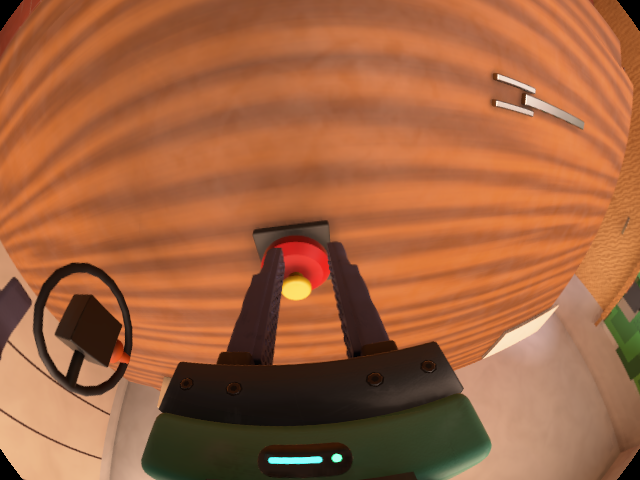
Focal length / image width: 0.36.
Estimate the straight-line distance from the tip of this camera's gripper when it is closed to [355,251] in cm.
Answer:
9.5

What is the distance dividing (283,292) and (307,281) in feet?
0.08

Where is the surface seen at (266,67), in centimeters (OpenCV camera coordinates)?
(-4.0, -13.0, 13.6)

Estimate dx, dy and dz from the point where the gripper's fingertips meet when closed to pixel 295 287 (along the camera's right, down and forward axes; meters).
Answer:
(-0.011, 0.030, 0.028)

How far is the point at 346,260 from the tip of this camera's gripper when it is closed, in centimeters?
4.1

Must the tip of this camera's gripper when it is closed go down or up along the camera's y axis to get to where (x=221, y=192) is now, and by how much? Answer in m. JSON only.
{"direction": "up", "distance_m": 0.054}

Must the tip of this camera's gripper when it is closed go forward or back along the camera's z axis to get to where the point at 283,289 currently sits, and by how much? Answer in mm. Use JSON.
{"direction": "forward", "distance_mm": 29}

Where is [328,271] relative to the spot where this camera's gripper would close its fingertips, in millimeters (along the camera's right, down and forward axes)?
(19, 20, 56)

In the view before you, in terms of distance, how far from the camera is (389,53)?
13.4cm

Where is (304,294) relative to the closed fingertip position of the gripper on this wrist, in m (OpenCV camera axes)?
(-0.003, 0.038, 0.035)

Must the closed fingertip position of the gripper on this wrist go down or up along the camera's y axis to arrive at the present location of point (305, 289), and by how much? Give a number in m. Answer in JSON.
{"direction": "down", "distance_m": 0.032}

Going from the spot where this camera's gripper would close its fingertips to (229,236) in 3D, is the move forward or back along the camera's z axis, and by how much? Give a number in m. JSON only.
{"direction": "forward", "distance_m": 0.055}

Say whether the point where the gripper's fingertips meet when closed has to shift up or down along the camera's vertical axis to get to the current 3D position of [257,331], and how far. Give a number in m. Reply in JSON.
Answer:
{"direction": "down", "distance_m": 0.025}

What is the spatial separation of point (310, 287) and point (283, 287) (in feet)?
0.08

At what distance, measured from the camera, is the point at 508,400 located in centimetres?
134.4

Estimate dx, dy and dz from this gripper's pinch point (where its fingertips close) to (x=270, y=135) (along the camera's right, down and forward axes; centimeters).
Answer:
(-2.9, -9.5, 0.2)

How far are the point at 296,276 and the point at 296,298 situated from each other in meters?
0.02

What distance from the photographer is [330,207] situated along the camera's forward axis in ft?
0.70

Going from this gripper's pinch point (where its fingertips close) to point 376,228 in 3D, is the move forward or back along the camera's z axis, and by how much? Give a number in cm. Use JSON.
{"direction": "forward", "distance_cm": 6.5}

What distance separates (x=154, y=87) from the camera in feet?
0.42
